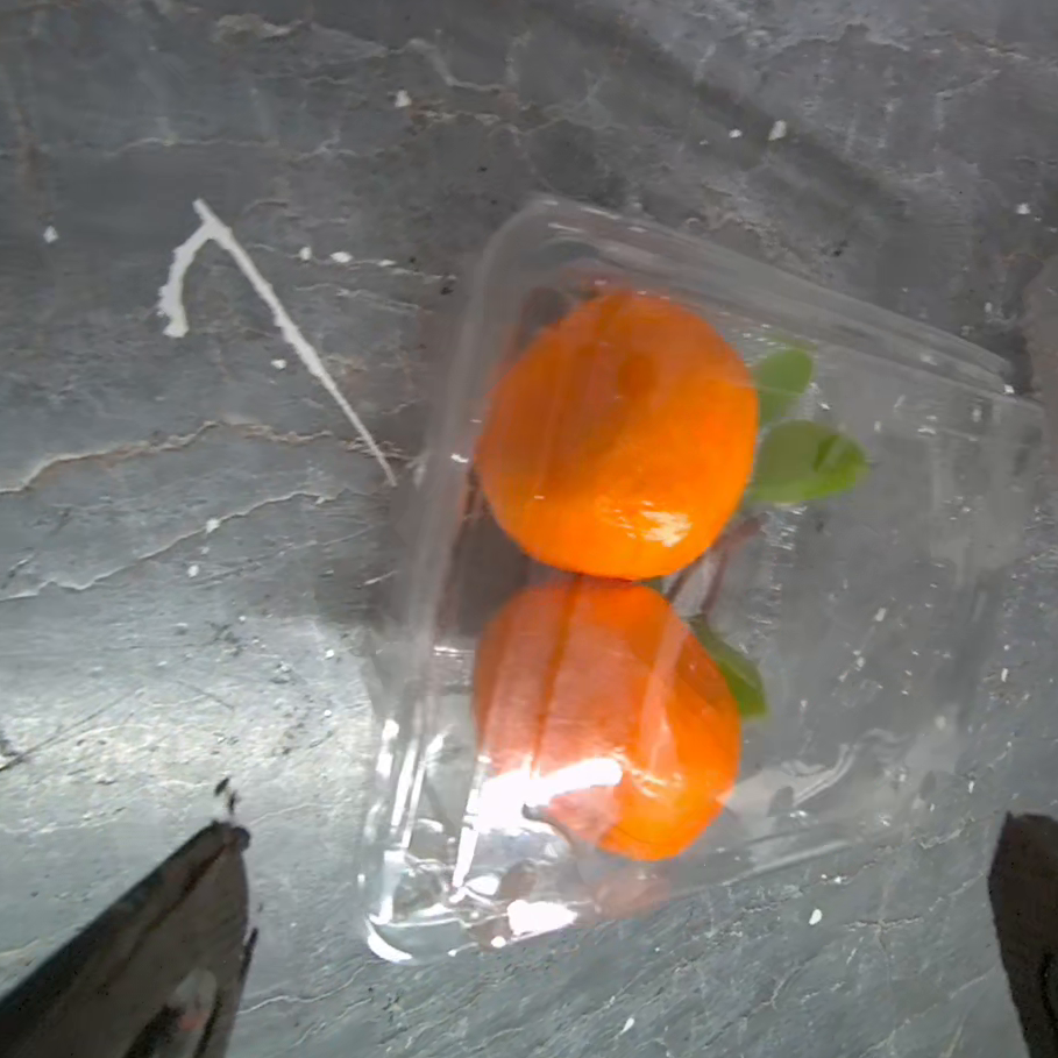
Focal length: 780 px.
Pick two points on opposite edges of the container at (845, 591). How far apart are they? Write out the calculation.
True size ≈ 20.8 cm
Opposite edges: (612, 917), (784, 273)
Size in pixels = √((784 - 612)² + (917 - 273)²) = 667 px
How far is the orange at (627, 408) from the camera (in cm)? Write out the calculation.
True size ≈ 5.5 cm
Opposite edges: (582, 572), (658, 299)
Size in pixels = √((658 - 582)² + (572 - 299)²) = 283 px
Depth = focal length × true size / size in pixels = 780 × 5.5 / 283 = 15.2 cm
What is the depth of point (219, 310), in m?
0.159
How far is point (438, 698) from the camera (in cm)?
20.7
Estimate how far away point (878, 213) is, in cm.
26.2
